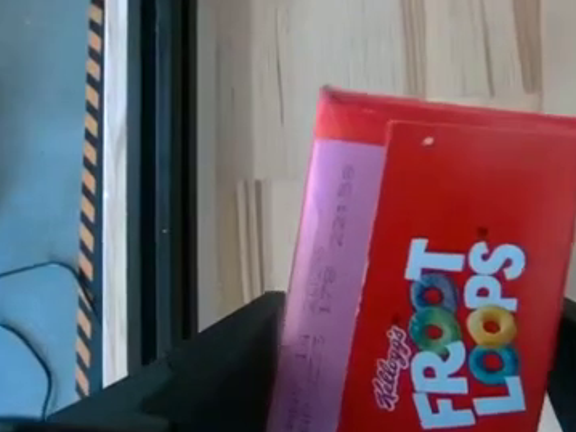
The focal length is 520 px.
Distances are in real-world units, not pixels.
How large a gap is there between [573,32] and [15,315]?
4.698 ft

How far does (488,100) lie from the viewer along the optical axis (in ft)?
0.618

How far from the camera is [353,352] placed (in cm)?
8.0

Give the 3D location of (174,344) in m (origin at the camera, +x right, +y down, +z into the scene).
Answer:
(-0.045, 0.052, 0.217)

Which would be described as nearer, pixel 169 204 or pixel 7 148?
pixel 169 204

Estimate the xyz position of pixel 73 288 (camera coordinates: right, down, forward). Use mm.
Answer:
(-496, 170, 1304)

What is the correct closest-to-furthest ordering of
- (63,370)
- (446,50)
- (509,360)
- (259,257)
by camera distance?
1. (509,360)
2. (446,50)
3. (259,257)
4. (63,370)

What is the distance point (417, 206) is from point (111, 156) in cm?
17.3

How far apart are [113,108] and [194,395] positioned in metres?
0.183

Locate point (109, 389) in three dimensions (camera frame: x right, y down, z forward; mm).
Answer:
(-21, 21, 67)

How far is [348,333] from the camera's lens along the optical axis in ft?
0.262

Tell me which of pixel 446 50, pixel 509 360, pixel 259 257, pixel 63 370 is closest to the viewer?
pixel 509 360

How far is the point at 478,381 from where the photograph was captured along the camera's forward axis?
0.076 m

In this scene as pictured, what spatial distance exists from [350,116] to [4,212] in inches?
58.20

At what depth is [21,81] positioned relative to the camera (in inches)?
54.33

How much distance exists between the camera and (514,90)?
0.607ft

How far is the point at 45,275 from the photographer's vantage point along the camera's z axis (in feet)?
4.371

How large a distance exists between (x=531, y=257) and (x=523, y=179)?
0.48 inches

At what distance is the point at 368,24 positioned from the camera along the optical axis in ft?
0.673

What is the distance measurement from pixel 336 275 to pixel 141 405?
33 mm

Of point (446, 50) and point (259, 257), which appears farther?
point (259, 257)

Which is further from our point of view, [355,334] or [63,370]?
[63,370]

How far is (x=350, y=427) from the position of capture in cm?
7.9
